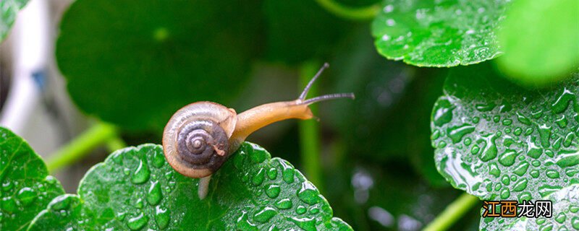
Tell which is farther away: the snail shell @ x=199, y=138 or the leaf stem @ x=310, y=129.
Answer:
The leaf stem is deeper.
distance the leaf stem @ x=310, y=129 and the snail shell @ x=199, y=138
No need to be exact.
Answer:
roughly 2 in
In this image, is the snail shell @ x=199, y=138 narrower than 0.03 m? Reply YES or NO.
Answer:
YES
